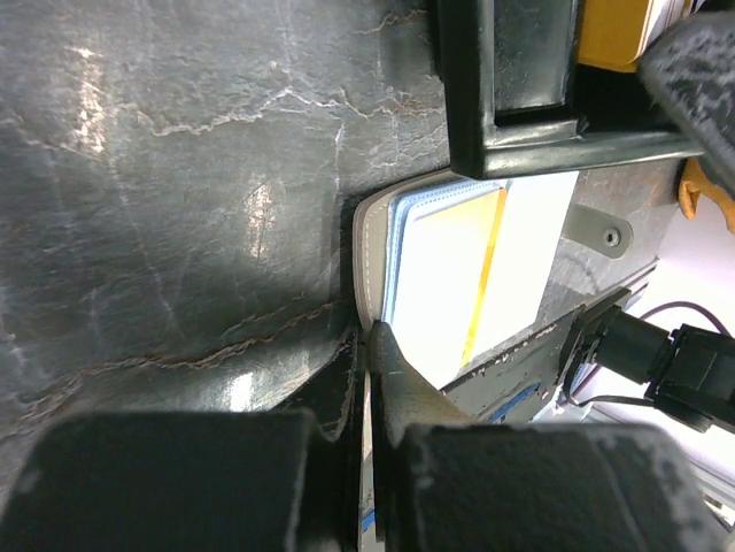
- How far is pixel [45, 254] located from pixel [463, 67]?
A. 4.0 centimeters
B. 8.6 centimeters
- B
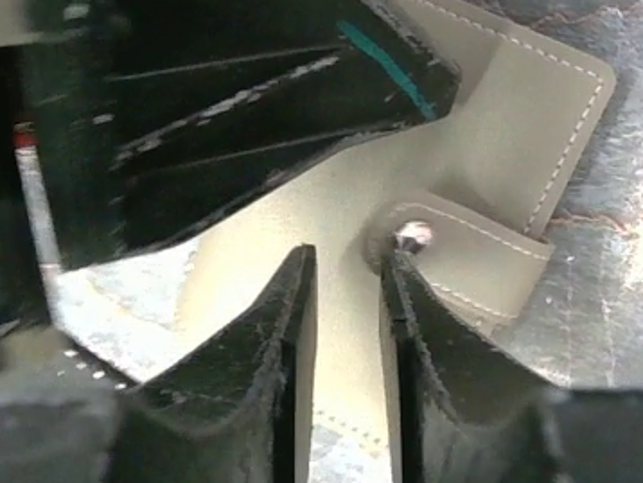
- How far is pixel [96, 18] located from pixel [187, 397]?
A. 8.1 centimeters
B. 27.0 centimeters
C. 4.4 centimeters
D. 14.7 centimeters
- C
